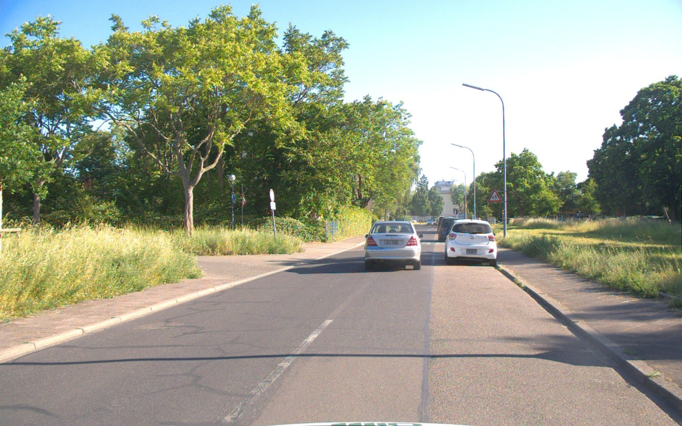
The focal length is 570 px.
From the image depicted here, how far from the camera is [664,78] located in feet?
215

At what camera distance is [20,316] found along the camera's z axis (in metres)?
9.40

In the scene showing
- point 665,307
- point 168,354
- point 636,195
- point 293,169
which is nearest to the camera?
point 168,354

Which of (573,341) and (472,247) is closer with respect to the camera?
(573,341)

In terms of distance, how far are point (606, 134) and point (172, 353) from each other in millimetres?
68740

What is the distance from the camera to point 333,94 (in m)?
38.1

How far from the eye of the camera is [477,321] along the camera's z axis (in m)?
8.67

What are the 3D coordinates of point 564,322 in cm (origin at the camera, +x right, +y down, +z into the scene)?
(334, 165, 878)

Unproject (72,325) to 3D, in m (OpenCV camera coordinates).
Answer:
(-4.26, 1.71, 8.91)

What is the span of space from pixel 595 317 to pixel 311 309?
14.9ft

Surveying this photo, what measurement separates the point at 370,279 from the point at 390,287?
1783 millimetres

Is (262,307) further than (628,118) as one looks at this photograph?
No

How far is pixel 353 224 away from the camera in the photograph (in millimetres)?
49209

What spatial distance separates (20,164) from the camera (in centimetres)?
1330

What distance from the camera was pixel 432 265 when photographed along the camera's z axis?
19.9 meters

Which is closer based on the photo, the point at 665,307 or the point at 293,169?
the point at 665,307

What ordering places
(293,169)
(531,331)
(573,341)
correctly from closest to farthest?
(573,341), (531,331), (293,169)

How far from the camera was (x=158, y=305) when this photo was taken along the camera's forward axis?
10.9 metres

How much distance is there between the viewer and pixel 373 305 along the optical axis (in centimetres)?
1016

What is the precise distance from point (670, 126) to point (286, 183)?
4725 centimetres

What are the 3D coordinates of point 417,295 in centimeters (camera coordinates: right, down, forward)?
(142, 166, 1153)

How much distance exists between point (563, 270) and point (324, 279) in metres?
6.72

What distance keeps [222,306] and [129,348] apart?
11.3 ft
